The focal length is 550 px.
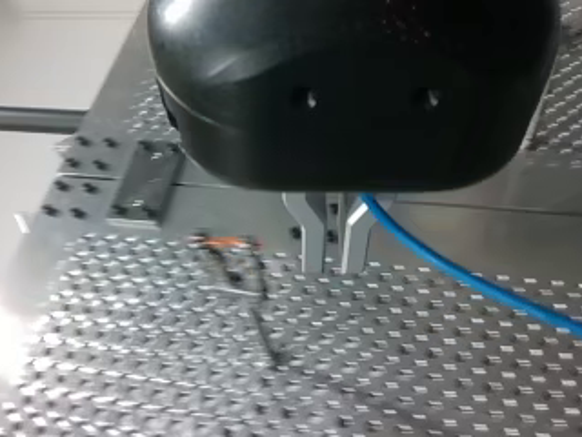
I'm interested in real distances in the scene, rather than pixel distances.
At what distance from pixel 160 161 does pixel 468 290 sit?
313 mm

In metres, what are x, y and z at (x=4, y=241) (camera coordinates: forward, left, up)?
(1.454, 0.750, -0.060)

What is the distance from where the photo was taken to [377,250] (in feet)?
1.521

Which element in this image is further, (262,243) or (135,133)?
(135,133)

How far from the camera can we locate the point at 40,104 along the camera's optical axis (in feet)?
5.575

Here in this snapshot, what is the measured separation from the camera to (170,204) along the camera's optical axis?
0.521 meters

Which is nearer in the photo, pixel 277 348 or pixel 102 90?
pixel 277 348

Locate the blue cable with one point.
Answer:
(537,308)

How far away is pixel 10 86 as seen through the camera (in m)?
1.766

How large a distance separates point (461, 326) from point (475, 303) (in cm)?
2.4

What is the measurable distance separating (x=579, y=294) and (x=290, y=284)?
0.731 feet

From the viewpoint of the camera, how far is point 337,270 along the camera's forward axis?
45.6 cm

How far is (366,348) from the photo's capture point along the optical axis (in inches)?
16.32

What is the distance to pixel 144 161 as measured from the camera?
1.806ft

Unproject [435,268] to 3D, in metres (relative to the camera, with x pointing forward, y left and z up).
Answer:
(0.448, -0.118, -0.041)

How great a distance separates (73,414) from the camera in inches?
16.23

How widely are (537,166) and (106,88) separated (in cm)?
45.9

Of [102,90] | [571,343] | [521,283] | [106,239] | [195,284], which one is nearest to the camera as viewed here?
[571,343]
